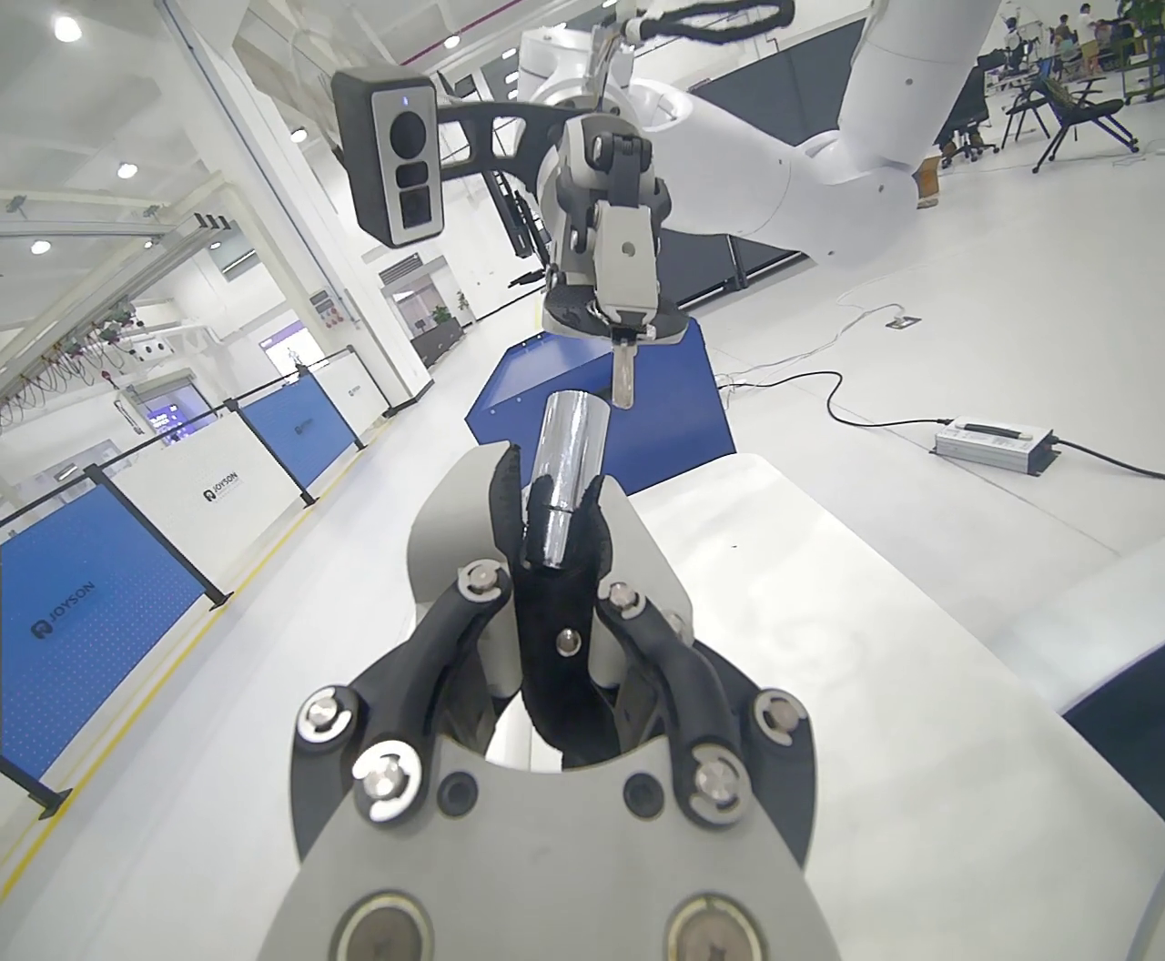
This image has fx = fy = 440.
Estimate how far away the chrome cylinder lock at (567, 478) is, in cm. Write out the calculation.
Actual size: about 1.7 cm
Endpoints: (533, 471), (590, 483)
Size in the image = sqrt((590 - 533)^2 + (483 - 471)^2) = 58 px
Distance from the camera = focal length * actual size / size in the image = 440 * 1.7 / 58 = 12.9 cm
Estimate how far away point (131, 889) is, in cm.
117.1
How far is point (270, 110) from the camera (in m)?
4.460
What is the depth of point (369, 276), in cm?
586.8
